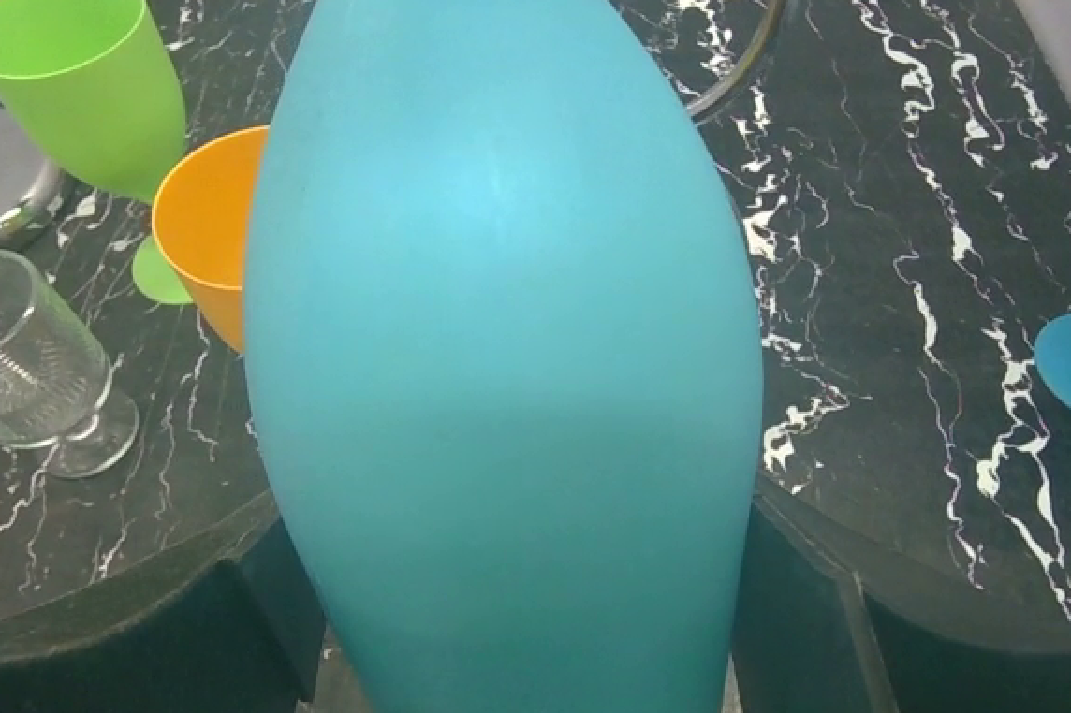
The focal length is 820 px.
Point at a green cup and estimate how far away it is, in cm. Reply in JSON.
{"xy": [49, 77], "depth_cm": 35.4}
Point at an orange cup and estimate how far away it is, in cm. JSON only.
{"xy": [203, 195], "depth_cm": 32.6}
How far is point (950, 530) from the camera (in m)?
0.400
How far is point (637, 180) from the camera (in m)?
0.085
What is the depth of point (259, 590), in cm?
10.3
